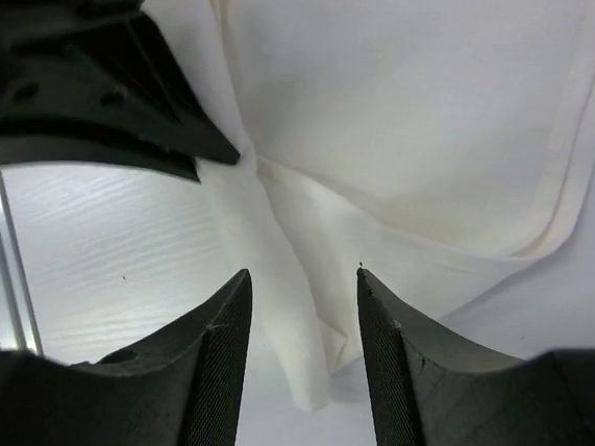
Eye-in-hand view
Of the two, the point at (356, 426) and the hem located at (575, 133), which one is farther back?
The point at (356, 426).
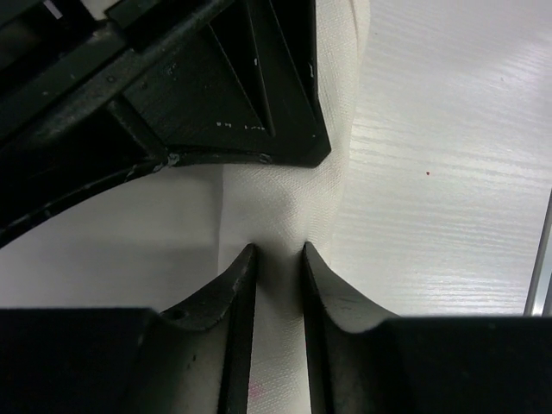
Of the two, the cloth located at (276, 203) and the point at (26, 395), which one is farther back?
The cloth located at (276, 203).
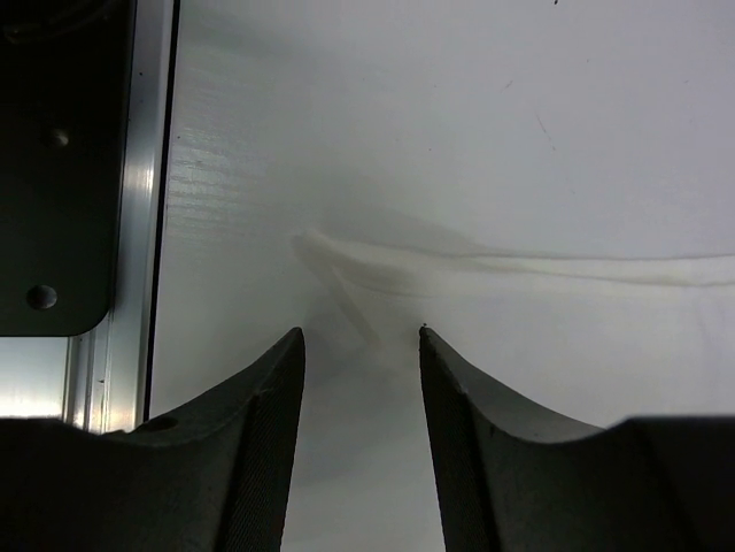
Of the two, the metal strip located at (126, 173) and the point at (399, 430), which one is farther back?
The point at (399, 430).
